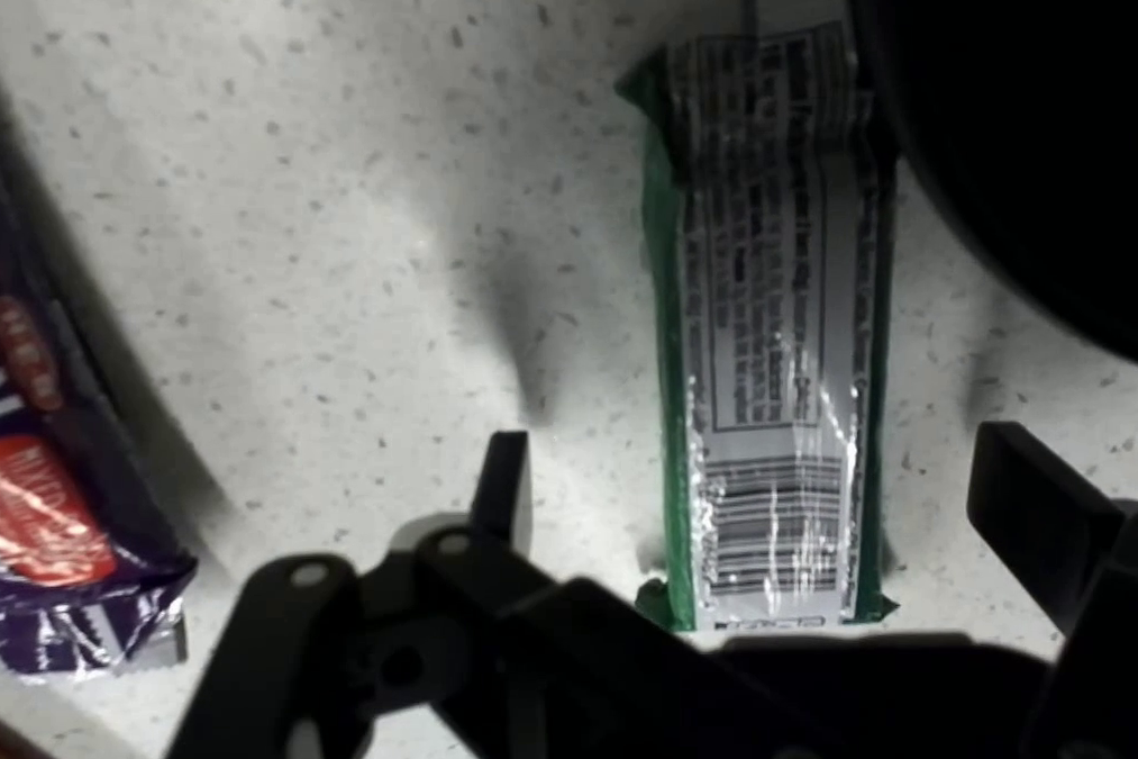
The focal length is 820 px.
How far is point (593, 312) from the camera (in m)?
0.164
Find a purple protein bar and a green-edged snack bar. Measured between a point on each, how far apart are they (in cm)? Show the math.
Purple protein bar: pixel (41, 421), depth ≈ 15.1 cm
Green-edged snack bar: pixel (768, 342), depth ≈ 14.1 cm
Gap in the image plane ≈ 13.2 cm
Depth gap = 15.1 - 14.1 = 1.0 cm
Distance = √(gap in the image plane² + depth gap²) = √(13.2² + 1.0²) = 13.2 cm
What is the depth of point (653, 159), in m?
0.137
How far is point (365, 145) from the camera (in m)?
0.152
